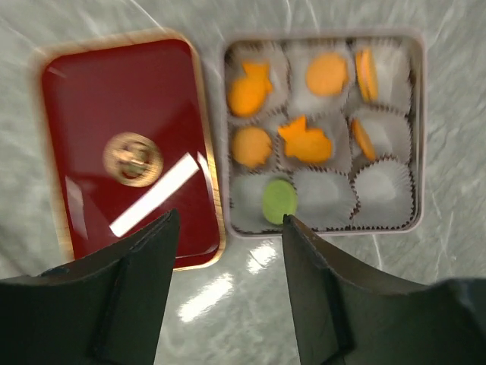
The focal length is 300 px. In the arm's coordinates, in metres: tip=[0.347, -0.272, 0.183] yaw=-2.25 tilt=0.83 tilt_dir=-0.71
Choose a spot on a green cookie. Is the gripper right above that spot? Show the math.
Green cookie: pixel (279, 201)
Where the gripper would land: (232, 195)
Offset right in the image ≈ 0.045 m
Offset up in the image ≈ -0.006 m
Image right, in the arm's axes = (cos(yaw), sin(yaw)) = (cos(-2.25), sin(-2.25)) = (-0.628, -0.778)
Image up, in the arm's axes = (-sin(yaw), cos(yaw)) = (0.778, -0.628)
Move = offset right × image right + offset up × image up = 0.045 × (-0.628, -0.778) + (-0.006) × (0.778, -0.628) = (-0.033, -0.031) m
Goal = tip + move = (0.347, -0.272) + (-0.033, -0.031) = (0.314, -0.303) m
Distance to move = √((-0.033)² + (-0.031)²) = 0.045 m
Lined up (within 0.02 m)? 0.045 ≥ 0.02, so no
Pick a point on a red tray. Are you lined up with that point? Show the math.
Red tray: pixel (129, 133)
Where the gripper would land: (232, 195)
Offset right in the image ≈ -0.112 m
Offset up in the image ≈ 0.062 m
Image right, in the arm's axes = (cos(yaw), sin(yaw)) = (cos(-2.25), sin(-2.25)) = (-0.628, -0.778)
Image up, in the arm's axes = (-sin(yaw), cos(yaw)) = (0.778, -0.628)
Move = offset right × image right + offset up × image up = -0.112 × (-0.628, -0.778) + 0.062 × (0.778, -0.628) = (0.119, 0.048) m
Goal = tip + move = (0.347, -0.272) + (0.119, 0.048) = (0.466, -0.224) m
Distance to move = √(0.119² + 0.048²) = 0.128 m
Lined up (within 0.02 m)? 0.128 ≥ 0.02, so no
